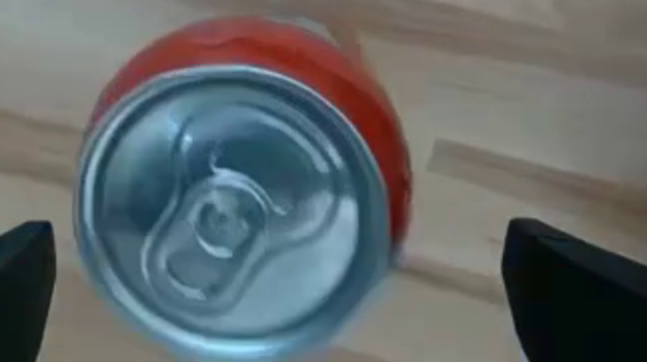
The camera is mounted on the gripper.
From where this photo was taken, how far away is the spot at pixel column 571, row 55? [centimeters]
22.8 centimeters
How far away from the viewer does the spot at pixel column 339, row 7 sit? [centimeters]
22.3 centimeters
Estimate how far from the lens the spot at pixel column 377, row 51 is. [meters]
0.227 meters
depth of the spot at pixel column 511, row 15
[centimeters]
22.4 centimeters
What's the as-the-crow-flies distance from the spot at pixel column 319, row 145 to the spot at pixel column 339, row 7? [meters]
0.130 meters
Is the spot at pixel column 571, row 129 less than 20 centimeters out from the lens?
no
